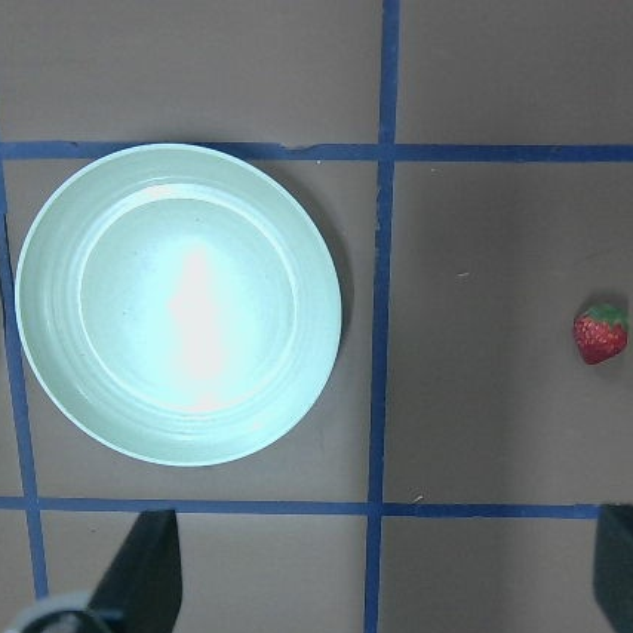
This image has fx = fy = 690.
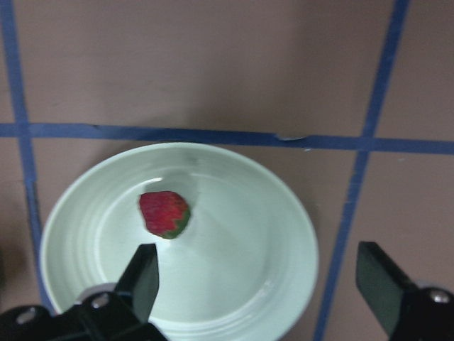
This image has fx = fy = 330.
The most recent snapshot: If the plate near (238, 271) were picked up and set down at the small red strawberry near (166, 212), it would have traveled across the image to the left.
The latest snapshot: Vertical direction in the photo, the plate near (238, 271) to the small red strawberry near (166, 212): up.
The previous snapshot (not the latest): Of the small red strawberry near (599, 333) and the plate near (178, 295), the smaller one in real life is the small red strawberry.
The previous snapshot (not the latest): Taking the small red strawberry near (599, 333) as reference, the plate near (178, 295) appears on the left side in the photo.
